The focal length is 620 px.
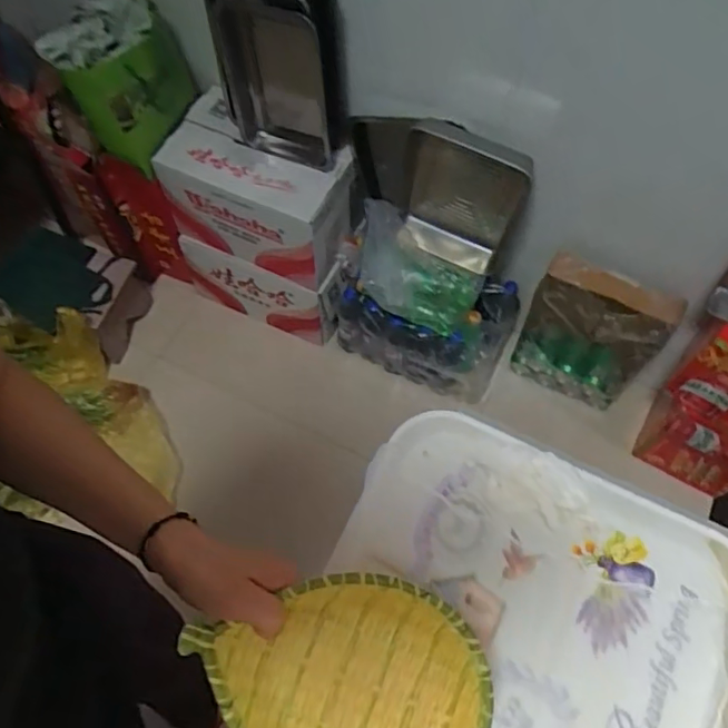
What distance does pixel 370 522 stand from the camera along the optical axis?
1.740ft

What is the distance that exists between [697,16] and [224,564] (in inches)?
37.86

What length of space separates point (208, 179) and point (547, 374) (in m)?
0.855

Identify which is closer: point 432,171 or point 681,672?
point 681,672

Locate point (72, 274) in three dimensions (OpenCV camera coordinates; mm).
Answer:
(-637, -196, 1364)

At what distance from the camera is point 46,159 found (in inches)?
51.57

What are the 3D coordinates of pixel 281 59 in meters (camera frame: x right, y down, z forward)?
(-0.143, -0.525, 1.075)

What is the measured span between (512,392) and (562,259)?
434 mm

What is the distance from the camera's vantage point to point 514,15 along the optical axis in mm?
883

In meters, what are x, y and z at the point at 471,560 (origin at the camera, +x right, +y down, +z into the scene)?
(0.093, 0.169, 0.538)

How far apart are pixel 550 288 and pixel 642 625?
815mm

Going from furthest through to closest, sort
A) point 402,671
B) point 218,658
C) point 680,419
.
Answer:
point 680,419 > point 402,671 > point 218,658

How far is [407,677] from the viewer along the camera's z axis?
1.475 ft

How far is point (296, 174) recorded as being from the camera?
3.854ft

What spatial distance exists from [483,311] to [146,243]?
792mm

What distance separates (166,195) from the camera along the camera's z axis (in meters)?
1.252

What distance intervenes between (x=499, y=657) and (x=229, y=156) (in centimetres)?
100.5

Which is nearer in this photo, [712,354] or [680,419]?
[712,354]

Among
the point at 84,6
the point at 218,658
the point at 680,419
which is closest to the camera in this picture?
the point at 218,658

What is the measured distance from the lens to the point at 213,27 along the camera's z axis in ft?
3.615

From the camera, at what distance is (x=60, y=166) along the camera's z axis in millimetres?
1332

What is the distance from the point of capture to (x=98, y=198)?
50.14 inches

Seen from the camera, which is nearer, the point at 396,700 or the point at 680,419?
the point at 396,700
